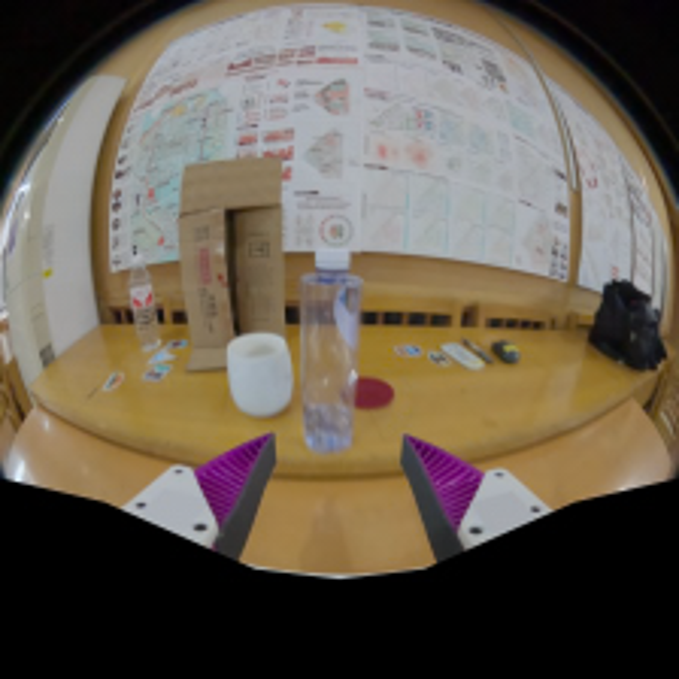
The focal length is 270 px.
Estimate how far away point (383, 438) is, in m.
0.33
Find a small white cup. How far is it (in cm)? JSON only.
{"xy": [259, 365], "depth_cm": 31.9}
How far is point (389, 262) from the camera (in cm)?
70.1
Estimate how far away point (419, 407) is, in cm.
39.4
